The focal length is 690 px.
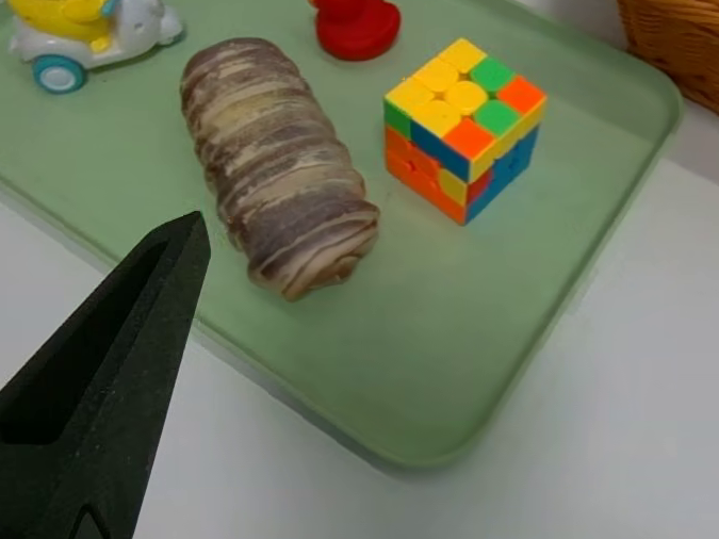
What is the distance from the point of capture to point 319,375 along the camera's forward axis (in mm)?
318

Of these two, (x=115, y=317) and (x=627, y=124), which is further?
(x=627, y=124)

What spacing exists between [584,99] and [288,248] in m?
0.195

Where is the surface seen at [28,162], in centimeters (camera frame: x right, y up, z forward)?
(-17.8, 5.8, 38.6)

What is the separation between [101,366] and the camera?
86 millimetres

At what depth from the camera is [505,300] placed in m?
0.328

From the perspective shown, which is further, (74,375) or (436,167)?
(436,167)

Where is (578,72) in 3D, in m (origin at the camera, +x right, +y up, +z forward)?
(0.128, 0.114, 0.392)

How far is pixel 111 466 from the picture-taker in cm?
8.3

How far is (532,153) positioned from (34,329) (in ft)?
0.871

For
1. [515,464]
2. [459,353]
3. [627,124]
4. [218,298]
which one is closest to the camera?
[515,464]

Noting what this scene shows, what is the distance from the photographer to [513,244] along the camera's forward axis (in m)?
0.342

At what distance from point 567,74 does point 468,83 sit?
10.2 centimetres

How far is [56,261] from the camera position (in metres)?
0.358

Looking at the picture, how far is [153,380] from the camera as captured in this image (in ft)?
0.316

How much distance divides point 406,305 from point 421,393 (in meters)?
0.044

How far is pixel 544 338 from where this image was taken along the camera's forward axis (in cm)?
30.9

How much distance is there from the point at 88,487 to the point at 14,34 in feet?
1.260

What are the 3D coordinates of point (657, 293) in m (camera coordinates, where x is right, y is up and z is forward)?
(0.146, -0.012, 0.327)

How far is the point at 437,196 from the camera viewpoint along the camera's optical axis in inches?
13.61

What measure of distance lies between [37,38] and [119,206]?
102 mm

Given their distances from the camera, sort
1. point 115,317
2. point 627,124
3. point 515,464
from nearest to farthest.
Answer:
point 115,317 → point 515,464 → point 627,124

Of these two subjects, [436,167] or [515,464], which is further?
[436,167]
